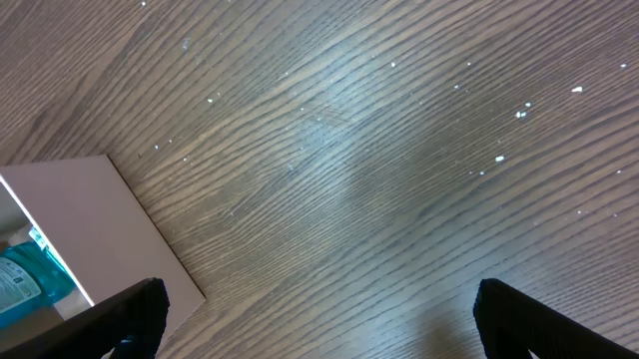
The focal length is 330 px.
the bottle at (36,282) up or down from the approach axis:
down
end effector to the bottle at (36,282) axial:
18.2 cm
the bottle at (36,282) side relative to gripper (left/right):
left
